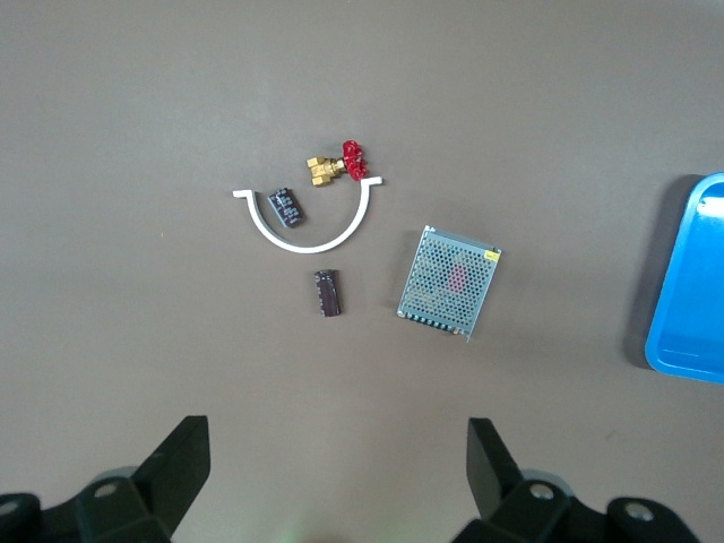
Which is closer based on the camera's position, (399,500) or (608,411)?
(608,411)

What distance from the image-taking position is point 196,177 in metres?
0.60

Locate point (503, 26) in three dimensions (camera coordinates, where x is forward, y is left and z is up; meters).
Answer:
(0.545, -0.173, 0.313)

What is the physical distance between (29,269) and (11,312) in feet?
0.25

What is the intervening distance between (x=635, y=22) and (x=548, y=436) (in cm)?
55.8

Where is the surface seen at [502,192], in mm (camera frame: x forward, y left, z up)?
(580, -182, 111)

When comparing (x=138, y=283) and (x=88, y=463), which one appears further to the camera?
(x=88, y=463)

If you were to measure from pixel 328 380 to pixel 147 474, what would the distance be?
53.7cm

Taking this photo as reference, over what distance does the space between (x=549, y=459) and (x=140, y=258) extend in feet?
2.18

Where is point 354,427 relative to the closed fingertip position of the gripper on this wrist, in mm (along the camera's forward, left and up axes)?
(488, 6, -162)

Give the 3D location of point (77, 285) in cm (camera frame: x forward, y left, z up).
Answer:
(64.4, 42.7, -1.4)

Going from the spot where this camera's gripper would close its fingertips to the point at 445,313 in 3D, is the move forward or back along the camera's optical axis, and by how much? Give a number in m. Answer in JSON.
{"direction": "forward", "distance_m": 0.419}

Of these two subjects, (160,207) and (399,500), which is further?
(399,500)

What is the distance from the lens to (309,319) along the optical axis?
2.063 ft

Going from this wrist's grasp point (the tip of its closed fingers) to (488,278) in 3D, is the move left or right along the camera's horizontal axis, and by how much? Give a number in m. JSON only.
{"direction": "right", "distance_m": 0.167}

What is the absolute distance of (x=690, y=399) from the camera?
0.61 metres

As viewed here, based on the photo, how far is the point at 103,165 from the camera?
0.61 meters

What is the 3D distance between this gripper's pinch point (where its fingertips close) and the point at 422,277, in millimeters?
423

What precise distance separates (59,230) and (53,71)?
216 mm

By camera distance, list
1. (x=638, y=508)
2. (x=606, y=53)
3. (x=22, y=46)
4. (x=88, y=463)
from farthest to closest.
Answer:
(x=88, y=463), (x=22, y=46), (x=606, y=53), (x=638, y=508)

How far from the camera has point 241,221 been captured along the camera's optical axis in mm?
611

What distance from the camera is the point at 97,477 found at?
2.291ft

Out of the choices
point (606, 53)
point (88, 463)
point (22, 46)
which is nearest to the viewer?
point (606, 53)

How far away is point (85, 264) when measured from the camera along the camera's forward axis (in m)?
0.64

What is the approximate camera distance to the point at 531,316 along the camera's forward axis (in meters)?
0.61

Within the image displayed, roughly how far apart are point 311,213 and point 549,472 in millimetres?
512

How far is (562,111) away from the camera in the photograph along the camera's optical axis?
0.56 m
